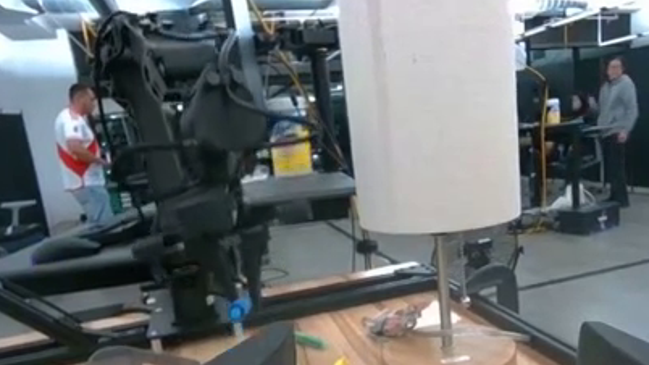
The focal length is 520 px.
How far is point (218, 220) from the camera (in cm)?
54.7
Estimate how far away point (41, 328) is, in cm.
66.5
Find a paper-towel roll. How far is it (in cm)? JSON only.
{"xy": [425, 20], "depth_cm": 38.8}
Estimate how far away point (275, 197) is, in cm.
106.2
